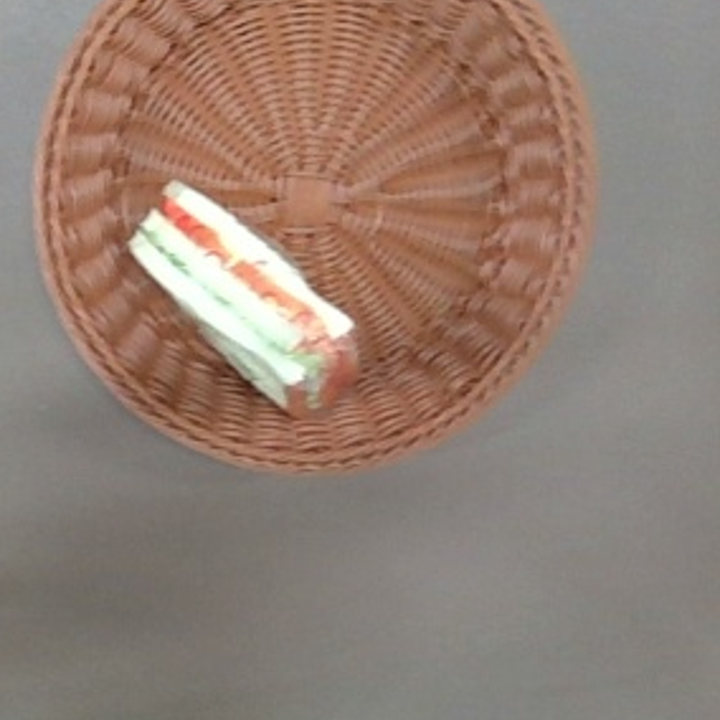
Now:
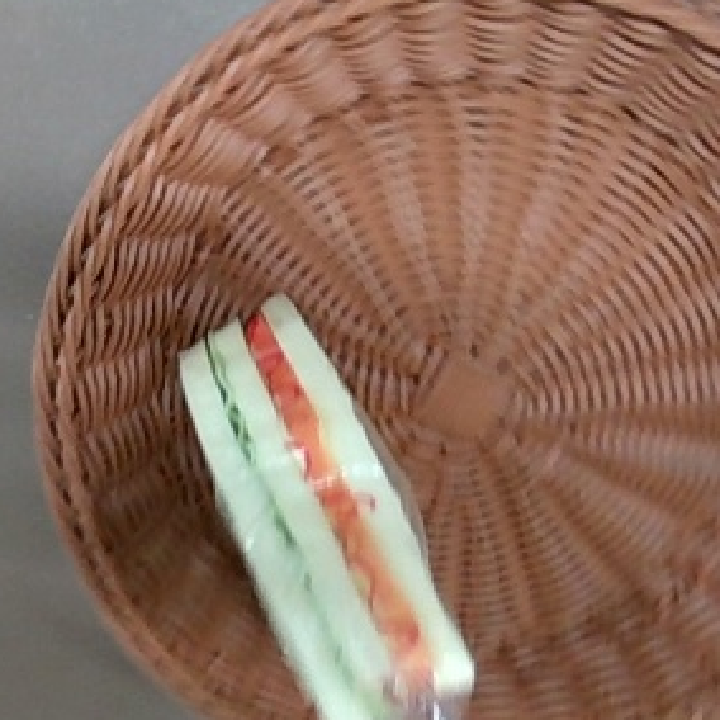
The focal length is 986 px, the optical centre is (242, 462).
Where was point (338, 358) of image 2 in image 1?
[222, 204]
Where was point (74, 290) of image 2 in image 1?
[50, 221]
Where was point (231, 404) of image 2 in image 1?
[168, 252]
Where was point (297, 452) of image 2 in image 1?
[213, 256]
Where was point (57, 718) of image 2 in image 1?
[150, 531]
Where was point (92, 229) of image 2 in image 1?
[47, 180]
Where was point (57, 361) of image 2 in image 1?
[57, 268]
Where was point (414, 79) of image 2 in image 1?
[196, 23]
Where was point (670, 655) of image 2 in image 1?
[504, 305]
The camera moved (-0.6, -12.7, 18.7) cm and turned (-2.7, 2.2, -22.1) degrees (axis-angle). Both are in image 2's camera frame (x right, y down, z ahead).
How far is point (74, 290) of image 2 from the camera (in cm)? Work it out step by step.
Same point in image 1: (50, 221)
Lens distortion: small
Without the rotation = (50, 221) rotated by (2.7, -2.2, 22.1) degrees = (125, 107)
Parallax in y = 107 − 290 = -183 px
Pixels from centre = 107 − 462 = -355 px
Depth = (focal length × move down − pixels from centre × move ahead) ÷ parallax = (986 × (-12.7) − (-355) × 18.7) ÷ (-183) = (-12522.2 − (-6638.5)) ÷ (-183) = -5883.7 ÷ (-183) = 32.2 cm
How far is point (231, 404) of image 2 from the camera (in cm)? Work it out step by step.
Same point in image 1: (168, 252)
Lens distortion: small
Without the rotation = (168, 252) rotated by (2.7, -2.2, 22.1) degrees = (224, 184)
Parallax in y = 184 − 404 = -220 px
Pixels from centre = 184 − 462 = -278 px
Depth = (focal length × move down − pixels from centre × move ahead) ÷ parallax = (986 × (-12.7) − (-278) × 18.7) ÷ (-220) = (-12522.2 − (-5198.6)) ÷ (-220) = -7323.6 ÷ (-220) = 33.3 cm
